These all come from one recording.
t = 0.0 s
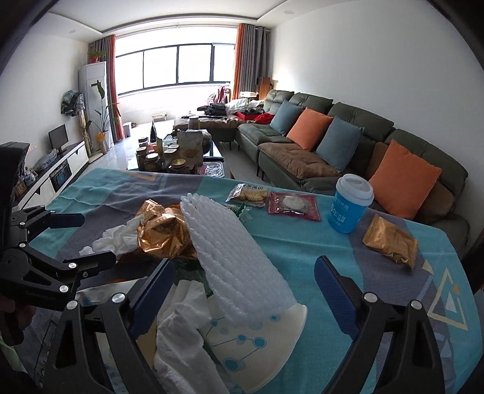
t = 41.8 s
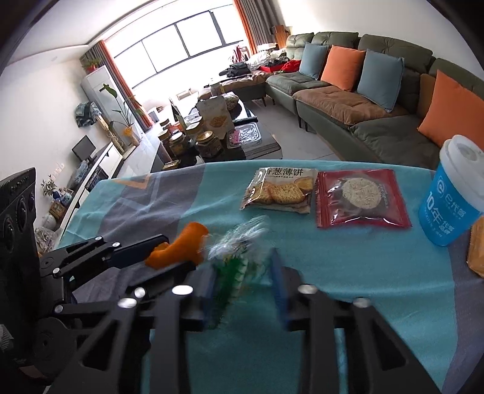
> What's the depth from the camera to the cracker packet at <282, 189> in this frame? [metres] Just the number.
0.152
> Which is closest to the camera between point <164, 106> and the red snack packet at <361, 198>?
red snack packet at <361, 198>
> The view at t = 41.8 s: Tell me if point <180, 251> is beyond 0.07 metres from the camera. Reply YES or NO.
YES
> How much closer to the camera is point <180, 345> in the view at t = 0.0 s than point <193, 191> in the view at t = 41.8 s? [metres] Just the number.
0.111
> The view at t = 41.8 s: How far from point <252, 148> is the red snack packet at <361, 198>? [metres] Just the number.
0.673
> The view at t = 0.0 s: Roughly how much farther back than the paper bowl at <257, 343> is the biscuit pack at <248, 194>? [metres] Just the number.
0.184
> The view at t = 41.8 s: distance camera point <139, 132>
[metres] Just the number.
2.830
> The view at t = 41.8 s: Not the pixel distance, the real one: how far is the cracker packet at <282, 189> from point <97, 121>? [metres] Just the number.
3.471
